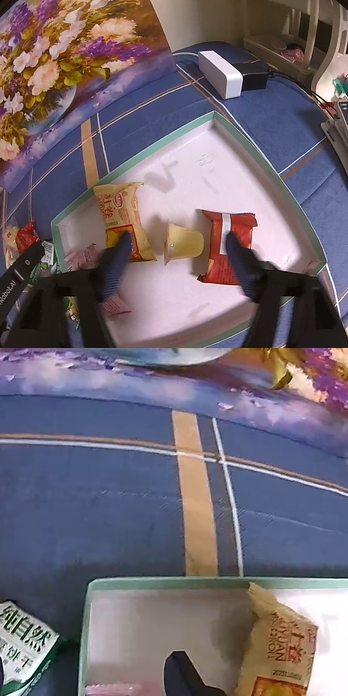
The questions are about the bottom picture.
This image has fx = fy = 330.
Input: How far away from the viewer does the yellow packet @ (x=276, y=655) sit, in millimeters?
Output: Roughly 179 mm.
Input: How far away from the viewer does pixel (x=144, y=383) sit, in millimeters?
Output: Roughly 310 mm.
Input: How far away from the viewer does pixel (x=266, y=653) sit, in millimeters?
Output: Roughly 183 mm.
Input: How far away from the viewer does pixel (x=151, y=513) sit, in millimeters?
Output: Roughly 255 mm.
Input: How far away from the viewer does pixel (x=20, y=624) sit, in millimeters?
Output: Roughly 163 mm.
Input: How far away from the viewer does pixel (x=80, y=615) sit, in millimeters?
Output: Roughly 199 mm.
